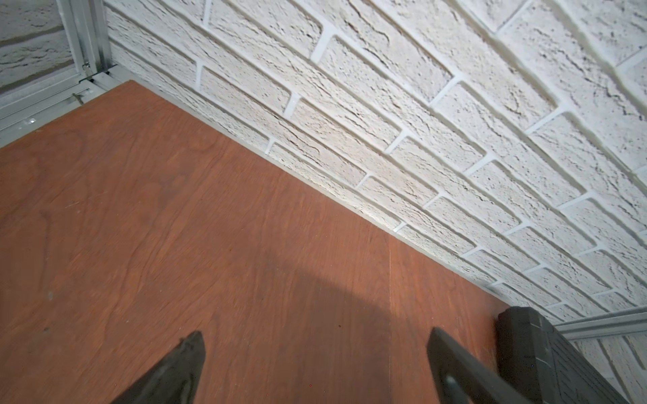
### Which one is closer up, the spot at (x=251, y=166) or the spot at (x=257, y=325)? Format: JSON
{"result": "spot at (x=257, y=325)"}

### Checking: how far is the spot at (x=297, y=129) from my camera right now, in m? Format: JSON
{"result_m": 0.395}

### How far do you reckon the spot at (x=257, y=325) is from the spot at (x=297, y=129), in m? Format: JSON
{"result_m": 0.290}

